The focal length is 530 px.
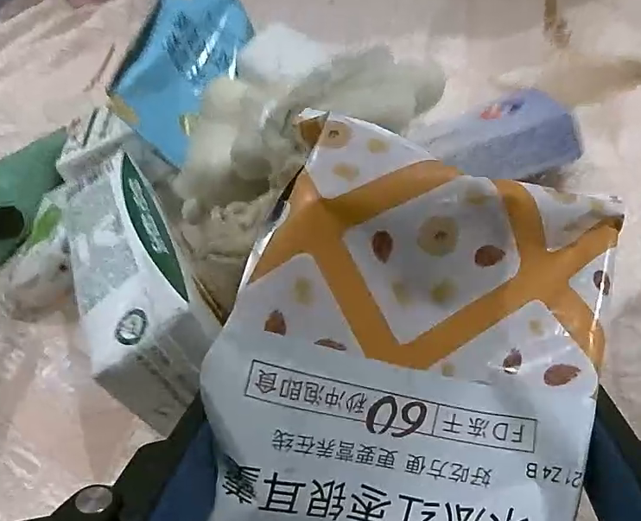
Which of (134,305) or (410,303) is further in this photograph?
(134,305)

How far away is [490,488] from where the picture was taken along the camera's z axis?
0.300ft

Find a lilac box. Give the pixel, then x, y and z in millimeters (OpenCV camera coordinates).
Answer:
(510,136), at (59, -39, 157)

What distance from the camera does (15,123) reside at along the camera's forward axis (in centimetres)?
43.0

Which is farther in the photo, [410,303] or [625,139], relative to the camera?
[625,139]

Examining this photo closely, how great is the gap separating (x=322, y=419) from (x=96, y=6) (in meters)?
0.589

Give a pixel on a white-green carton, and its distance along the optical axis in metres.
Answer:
(134, 277), 0.148 metres

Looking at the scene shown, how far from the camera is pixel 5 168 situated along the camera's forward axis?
0.984 ft

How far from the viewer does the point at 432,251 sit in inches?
4.30

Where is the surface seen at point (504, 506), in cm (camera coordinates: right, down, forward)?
(3.4, 4.7, 8.9)

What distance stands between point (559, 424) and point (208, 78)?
0.762 feet

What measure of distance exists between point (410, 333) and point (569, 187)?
98 millimetres

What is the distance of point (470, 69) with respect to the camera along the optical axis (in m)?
0.235

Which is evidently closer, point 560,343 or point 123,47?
point 560,343

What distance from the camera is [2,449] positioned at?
0.647ft

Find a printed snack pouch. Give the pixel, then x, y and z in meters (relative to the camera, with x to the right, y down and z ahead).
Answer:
(415, 393), at (0.018, 0.026, 0.101)

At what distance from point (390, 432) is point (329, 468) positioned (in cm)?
1.4

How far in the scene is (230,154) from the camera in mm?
198

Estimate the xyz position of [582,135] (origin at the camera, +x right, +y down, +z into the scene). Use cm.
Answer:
(9.8, -4.8, 18.1)

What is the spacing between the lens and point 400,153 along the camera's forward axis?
11.1cm
